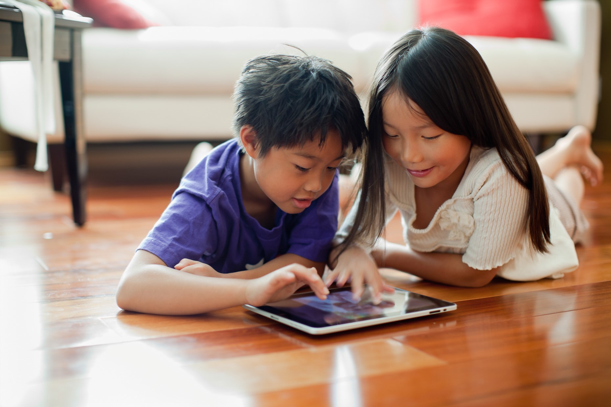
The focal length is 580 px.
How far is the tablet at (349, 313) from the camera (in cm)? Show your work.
Endpoints: (244, 305), (455, 308)
Actual size ≈ 28.1 cm
Size in pixels = √((455 - 244)² + (308 - 305)²) = 211 px
Distance from the camera = focal length × actual size / size in pixels = 580 × 28.1 / 211 = 77.2 cm
